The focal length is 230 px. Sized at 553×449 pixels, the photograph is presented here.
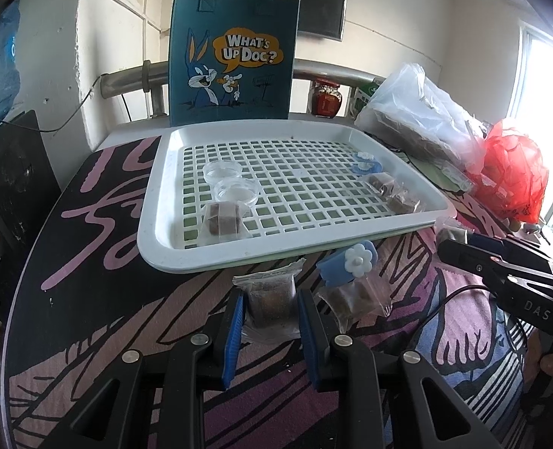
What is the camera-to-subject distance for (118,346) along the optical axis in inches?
4.15

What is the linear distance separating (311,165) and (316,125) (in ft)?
0.378

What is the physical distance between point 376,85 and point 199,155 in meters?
0.521

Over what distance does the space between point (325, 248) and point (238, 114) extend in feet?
1.307

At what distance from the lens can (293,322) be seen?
0.364 feet

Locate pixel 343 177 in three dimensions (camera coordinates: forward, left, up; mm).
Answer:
(269, -81, 57)

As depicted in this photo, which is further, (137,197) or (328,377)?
(137,197)

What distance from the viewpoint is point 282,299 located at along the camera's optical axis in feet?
0.367

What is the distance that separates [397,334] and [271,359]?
9.1 cm

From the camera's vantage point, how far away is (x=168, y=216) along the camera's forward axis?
171 millimetres

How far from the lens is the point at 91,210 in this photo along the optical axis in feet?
0.632

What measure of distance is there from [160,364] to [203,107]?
0.463 m

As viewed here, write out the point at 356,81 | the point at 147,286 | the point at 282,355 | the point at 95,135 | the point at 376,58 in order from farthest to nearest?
the point at 376,58, the point at 356,81, the point at 95,135, the point at 147,286, the point at 282,355

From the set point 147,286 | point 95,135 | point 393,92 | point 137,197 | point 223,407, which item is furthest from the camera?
point 393,92

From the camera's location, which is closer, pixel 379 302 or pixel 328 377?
pixel 328 377

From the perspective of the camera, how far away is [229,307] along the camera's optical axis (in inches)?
3.92

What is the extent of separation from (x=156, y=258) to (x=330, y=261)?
110mm

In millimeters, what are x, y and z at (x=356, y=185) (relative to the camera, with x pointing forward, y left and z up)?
(258, -93, 46)

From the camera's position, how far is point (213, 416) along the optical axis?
0.088 meters

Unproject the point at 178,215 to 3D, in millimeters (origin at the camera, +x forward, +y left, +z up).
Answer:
(187, 84, 9)

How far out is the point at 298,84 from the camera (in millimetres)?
1327

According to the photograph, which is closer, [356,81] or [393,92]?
[393,92]

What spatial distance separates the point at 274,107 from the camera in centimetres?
45.4
